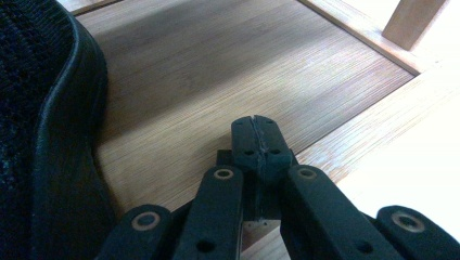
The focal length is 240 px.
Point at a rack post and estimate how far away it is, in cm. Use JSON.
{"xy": [412, 21], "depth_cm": 12.9}
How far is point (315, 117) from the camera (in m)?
0.125
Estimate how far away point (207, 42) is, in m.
0.163
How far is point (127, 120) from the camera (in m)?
0.132
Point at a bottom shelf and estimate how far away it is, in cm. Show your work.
Pixel: (217, 69)
Opposite edges: (106, 110), (403, 69)
Size in pixels = √((403 − 106)² + (110 − 69)²) = 300 px
Physical size ≈ 17.6 cm
Depth = focal length × physical size / size in pixels = 240 × 17.6 / 300 = 14.1 cm
